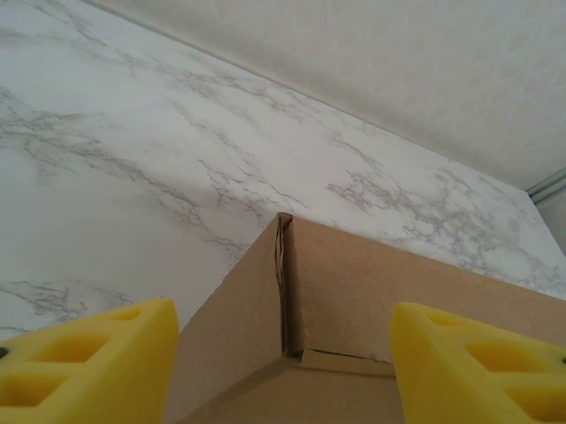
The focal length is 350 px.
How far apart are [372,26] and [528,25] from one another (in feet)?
0.699

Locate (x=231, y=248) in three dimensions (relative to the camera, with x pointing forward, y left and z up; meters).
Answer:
(0.300, 0.044, -0.033)

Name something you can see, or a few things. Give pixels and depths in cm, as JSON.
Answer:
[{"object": "paper box", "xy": [353, 291], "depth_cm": 11.5}]

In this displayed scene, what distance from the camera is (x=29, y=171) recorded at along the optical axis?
9.90 inches

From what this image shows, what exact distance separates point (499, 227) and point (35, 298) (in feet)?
2.093

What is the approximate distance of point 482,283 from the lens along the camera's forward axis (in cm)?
16.0

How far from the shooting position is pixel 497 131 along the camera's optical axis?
0.626m

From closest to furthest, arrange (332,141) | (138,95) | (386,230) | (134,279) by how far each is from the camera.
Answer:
(134,279) → (138,95) → (386,230) → (332,141)

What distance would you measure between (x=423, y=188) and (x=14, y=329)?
0.503m

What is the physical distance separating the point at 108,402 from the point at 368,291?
84 mm

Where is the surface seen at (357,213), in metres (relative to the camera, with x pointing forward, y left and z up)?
(0.413, -0.090, -0.003)

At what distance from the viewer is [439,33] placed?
1.533 ft

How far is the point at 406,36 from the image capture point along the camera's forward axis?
469 mm

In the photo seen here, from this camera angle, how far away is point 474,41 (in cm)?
47.8

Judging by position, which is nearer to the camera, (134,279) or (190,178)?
(134,279)

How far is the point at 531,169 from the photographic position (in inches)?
28.46

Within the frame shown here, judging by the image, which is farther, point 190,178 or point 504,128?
point 504,128

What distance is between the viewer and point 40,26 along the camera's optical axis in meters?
0.332
